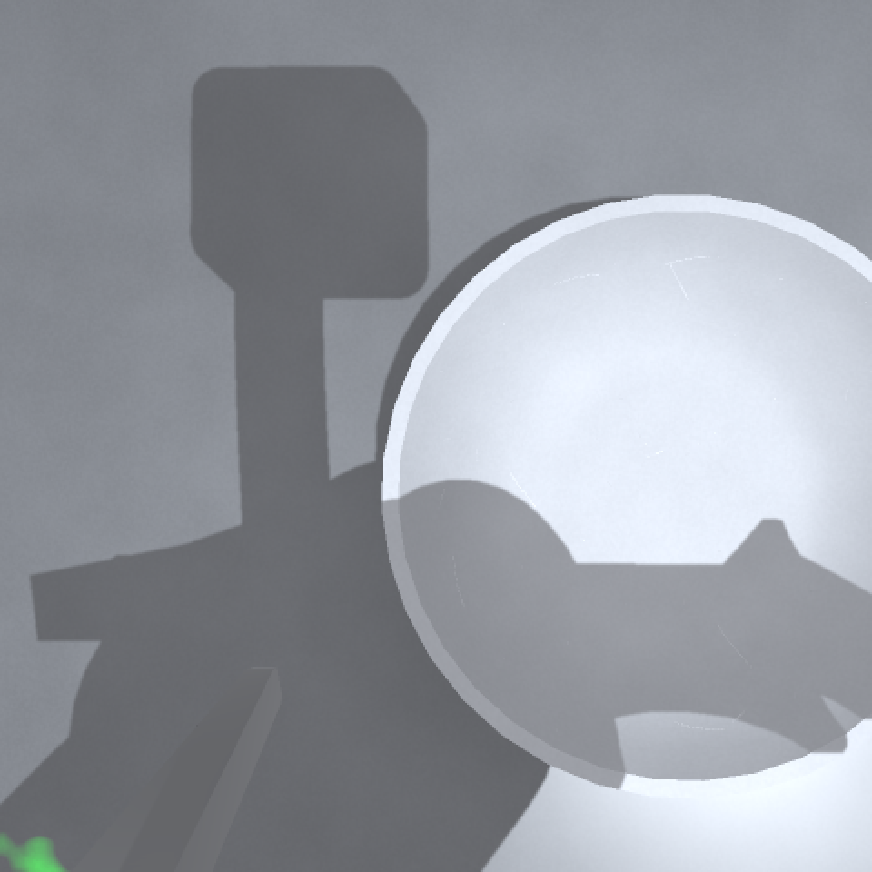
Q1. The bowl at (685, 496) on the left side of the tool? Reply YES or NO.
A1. NO

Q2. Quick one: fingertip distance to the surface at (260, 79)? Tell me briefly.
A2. About 15.2 centimetres straight-line.

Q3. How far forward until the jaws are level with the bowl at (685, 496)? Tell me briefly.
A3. About 6.2 centimetres along the axis.

